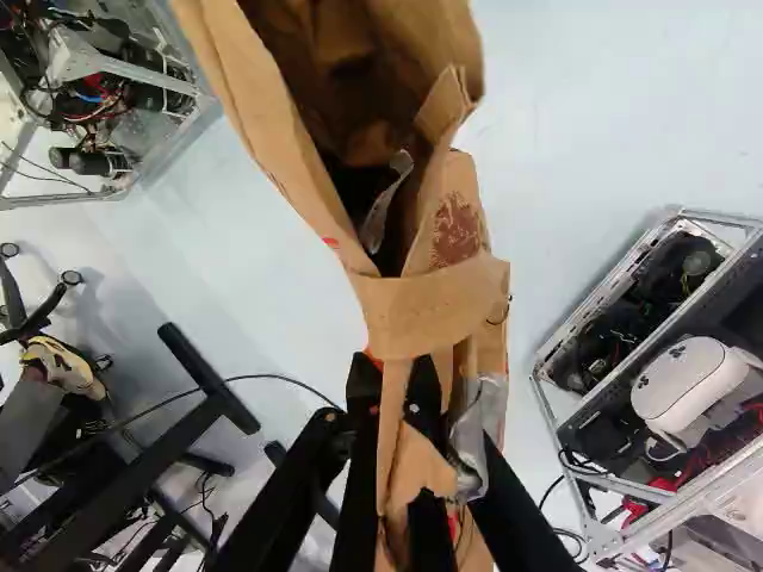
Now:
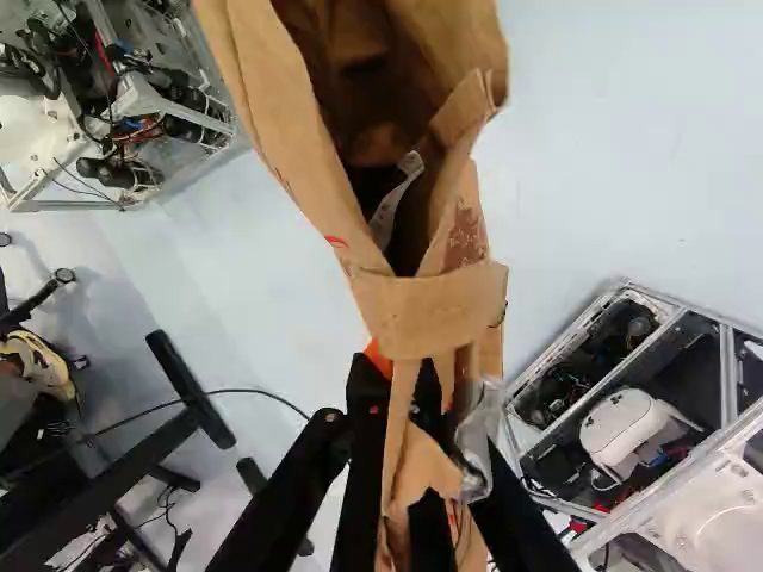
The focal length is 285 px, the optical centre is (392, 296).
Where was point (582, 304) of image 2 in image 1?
[625, 243]
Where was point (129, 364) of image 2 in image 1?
[148, 358]
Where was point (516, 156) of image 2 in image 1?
[529, 69]
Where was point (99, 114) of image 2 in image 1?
[38, 85]
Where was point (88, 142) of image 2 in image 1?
[35, 119]
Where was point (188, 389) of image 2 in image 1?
[206, 378]
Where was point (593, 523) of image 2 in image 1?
[654, 504]
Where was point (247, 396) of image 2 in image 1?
[265, 381]
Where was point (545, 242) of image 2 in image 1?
[572, 174]
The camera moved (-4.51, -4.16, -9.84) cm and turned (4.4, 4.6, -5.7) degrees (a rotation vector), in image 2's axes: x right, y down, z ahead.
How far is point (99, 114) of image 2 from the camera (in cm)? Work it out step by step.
Match in image 1: (38, 85)
Lens distortion: too large to triangulate
Depth ≈ 55.0 cm
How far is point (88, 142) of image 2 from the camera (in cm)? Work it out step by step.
Match in image 1: (35, 119)
Lens distortion: too large to triangulate
Depth ≈ 56.9 cm
